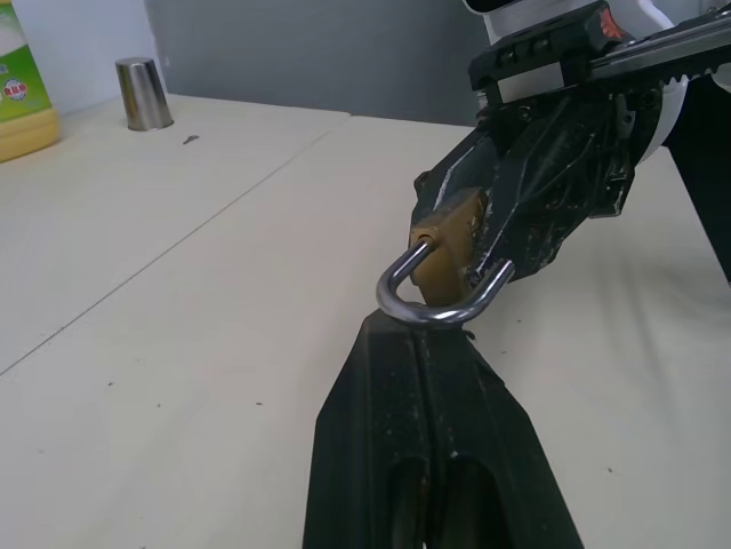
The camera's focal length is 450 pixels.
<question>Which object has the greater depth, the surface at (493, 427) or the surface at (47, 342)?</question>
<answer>The farther one is the surface at (47, 342).</answer>
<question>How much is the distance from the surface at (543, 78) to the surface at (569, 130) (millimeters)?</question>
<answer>I get 22 mm.</answer>
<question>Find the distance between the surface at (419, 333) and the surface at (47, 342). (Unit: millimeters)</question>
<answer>The distance is about 263 mm.</answer>
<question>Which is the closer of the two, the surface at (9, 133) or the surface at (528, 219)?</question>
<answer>That would be the surface at (528, 219).</answer>
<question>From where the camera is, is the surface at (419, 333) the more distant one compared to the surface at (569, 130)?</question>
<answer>no</answer>
